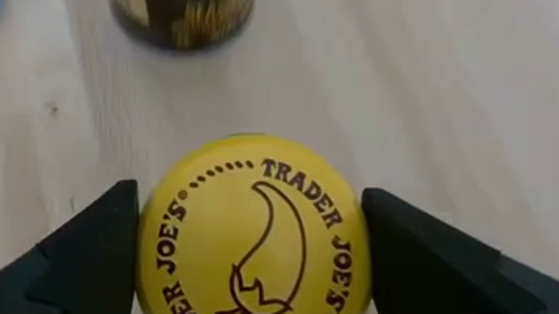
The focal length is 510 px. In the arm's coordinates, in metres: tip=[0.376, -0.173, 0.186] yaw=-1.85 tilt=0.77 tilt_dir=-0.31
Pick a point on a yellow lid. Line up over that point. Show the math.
Yellow lid: at (253, 250)
Where the gripper would land: (254, 208)
Gap right in the picture ≈ -0.002 m
Gap up in the picture ≈ -0.011 m
Picture right, in the arm's axes = (cos(yaw), sin(yaw)) = (cos(-1.85), sin(-1.85)) = (-0.276, -0.961)
Picture up, in the arm's axes = (-sin(yaw), cos(yaw)) = (0.961, -0.276)
Move = gap right × picture right + gap up × picture up = -0.002 × (-0.276, -0.961) + (-0.011) × (0.961, -0.276) = (-0.010, 0.005) m
Goal = tip + move = (0.376, -0.173) + (-0.010, 0.005) = (0.366, -0.168) m
Length of the move = √((-0.010)² + 0.005²) = 0.011 m
Lined up already (within 0.02 m)? 0.011 < 0.02, so yes
